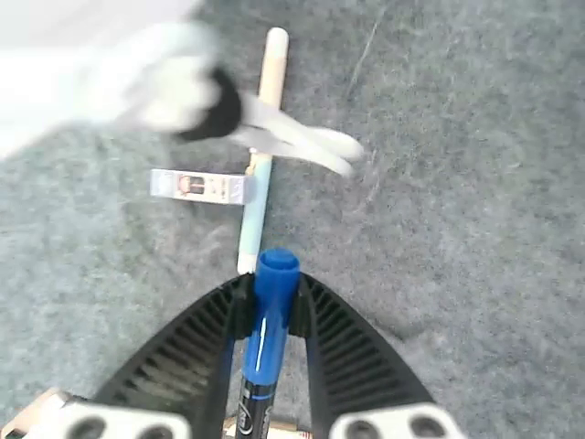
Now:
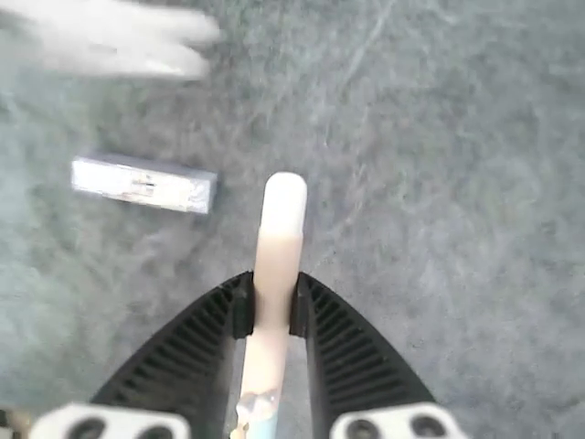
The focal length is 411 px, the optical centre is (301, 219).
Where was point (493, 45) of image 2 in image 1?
[460, 45]
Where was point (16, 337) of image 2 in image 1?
[109, 336]
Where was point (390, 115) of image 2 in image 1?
[390, 110]
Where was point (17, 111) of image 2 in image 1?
[113, 148]
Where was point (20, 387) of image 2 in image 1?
hidden
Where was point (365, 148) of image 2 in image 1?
[374, 139]
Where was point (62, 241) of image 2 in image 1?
[146, 247]
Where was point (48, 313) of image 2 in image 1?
[135, 311]
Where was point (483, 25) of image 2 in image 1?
[449, 32]
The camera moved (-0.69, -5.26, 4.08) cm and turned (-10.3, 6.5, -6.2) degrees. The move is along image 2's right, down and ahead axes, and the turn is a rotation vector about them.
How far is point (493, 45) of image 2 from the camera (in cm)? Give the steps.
Same point in image 1: (460, 45)
Lens distortion: small
Without the rotation = (460, 45) rotated by (10.3, -6.5, 6.2) degrees = (443, -23)
Parallax in y = -23 − 45 = -68 px
Pixels from centre = -23 − 219 = -242 px
Depth = (focal length × move down − pixels from centre × move ahead) / parallax = (411 × (-5.26) − (-242) × 4.08) / (-68) = (-2161.86 − (-987.36)) / (-68) = -1174.5 / (-68) = 17.3 cm
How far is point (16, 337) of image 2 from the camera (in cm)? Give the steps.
Same point in image 1: (109, 336)
Lens distortion: small
Without the rotation = (109, 336) rotated by (10.3, -6.5, 6.2) degrees = (48, 240)
Parallax in y = 240 − 337 = -97 px
Pixels from centre = 240 − 219 = 21 px
Depth = (focal length × move down − pixels from centre × move ahead) / parallax = (411 × (-5.26) − 21 × 4.08) / (-97) = (-2161.86 − 85.68) / (-97) = -2247.54 / (-97) = 23.2 cm
